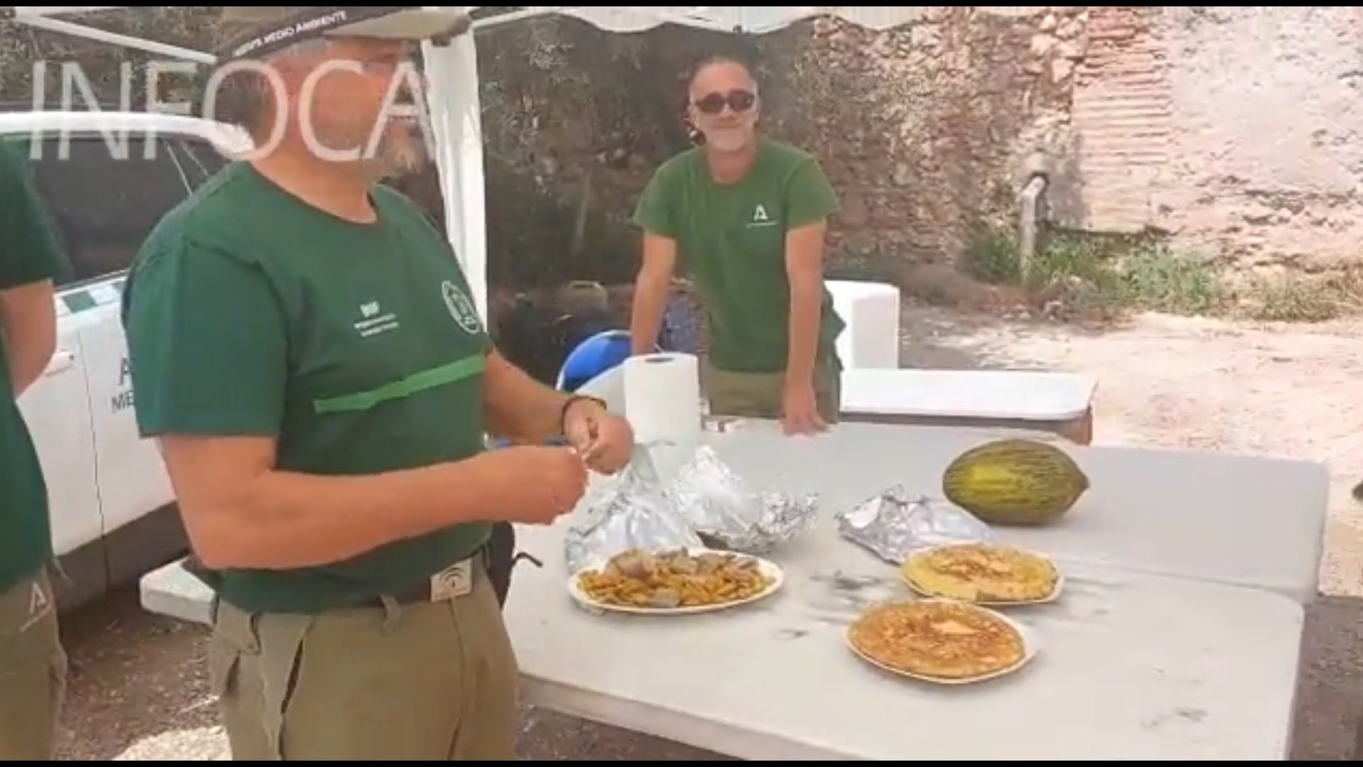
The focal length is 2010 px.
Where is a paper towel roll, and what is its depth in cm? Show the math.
Pixel: (663, 398)
Opposite edges: (660, 354), (665, 441)
Size in the image = √((665 − 660)² + (441 − 354)²) = 87 px
True size ≈ 19.2 cm
Depth = focal length × true size ÷ size in the image = 2010 × 19.2 ÷ 87 = 443.6 cm
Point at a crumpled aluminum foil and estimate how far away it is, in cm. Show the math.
Pixel: (908, 524)
Opposite edges: (837, 522), (988, 525)
Size in the image = √((988 − 837)² + (525 − 522)²) = 151 px
True size ≈ 28.1 cm
Depth = focal length × true size ÷ size in the image = 2010 × 28.1 ÷ 151 = 374.0 cm
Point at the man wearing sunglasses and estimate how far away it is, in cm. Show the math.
Pixel: (746, 257)
Opposite edges: (702, 63), (786, 432)
Size in the image = √((786 − 702)² + (432 − 63)²) = 378 px
True size ≈ 84.4 cm
Depth = focal length × true size ÷ size in the image = 2010 × 84.4 ÷ 378 = 448.8 cm
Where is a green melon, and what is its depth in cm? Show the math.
Pixel: (1014, 482)
Opposite edges: (942, 481), (1088, 483)
Size in the image = √((1088 − 942)² + (483 − 481)²) = 146 px
True size ≈ 28.0 cm
Depth = focal length × true size ÷ size in the image = 2010 × 28.0 ÷ 146 = 385.5 cm
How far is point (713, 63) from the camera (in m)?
4.349
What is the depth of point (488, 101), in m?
4.316
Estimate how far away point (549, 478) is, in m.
2.946
